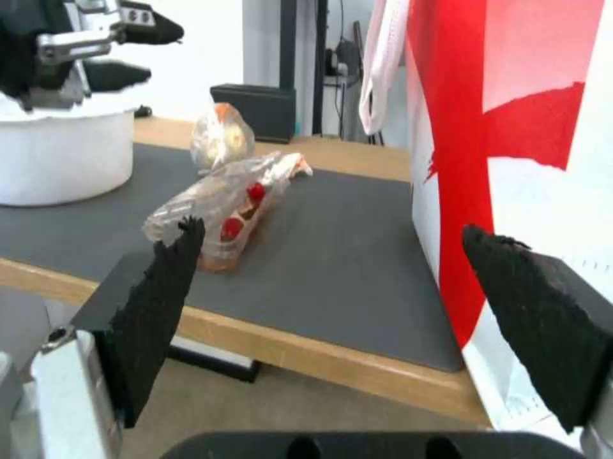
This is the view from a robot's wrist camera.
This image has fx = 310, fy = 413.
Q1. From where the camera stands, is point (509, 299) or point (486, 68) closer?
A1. point (509, 299)

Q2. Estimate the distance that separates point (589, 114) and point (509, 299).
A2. ~10.8 cm

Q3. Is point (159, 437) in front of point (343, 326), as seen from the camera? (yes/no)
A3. no

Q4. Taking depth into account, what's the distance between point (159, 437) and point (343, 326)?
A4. ~105.3 cm

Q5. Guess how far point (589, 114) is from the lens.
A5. ~15.0 cm

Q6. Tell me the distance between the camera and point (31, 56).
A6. ~30.4 cm

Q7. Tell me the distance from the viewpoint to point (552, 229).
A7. ~16.8 cm

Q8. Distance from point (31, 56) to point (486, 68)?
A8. ~39.7 cm

